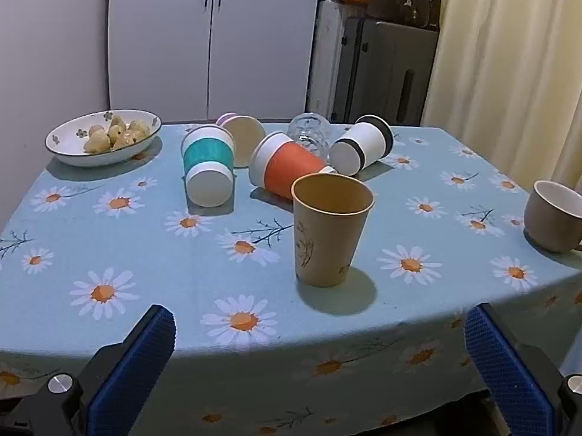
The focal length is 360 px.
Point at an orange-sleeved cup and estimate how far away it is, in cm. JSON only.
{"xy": [279, 161], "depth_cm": 42.5}
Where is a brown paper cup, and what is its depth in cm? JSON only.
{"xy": [348, 198], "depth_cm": 33.1}
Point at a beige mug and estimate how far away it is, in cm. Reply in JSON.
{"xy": [557, 216], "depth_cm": 39.0}
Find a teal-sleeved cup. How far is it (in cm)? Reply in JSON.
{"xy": [207, 150], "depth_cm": 41.2}
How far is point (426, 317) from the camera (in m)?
0.31
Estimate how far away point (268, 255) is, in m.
0.36
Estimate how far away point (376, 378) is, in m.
0.34
